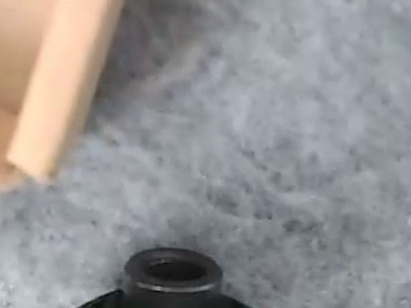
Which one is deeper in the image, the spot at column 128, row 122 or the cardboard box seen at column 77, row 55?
The spot at column 128, row 122.
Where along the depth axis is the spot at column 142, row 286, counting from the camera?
105 millimetres.
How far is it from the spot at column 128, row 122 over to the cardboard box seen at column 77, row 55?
47 millimetres.
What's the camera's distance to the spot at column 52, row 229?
118 millimetres.
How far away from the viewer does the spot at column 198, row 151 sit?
118 millimetres.
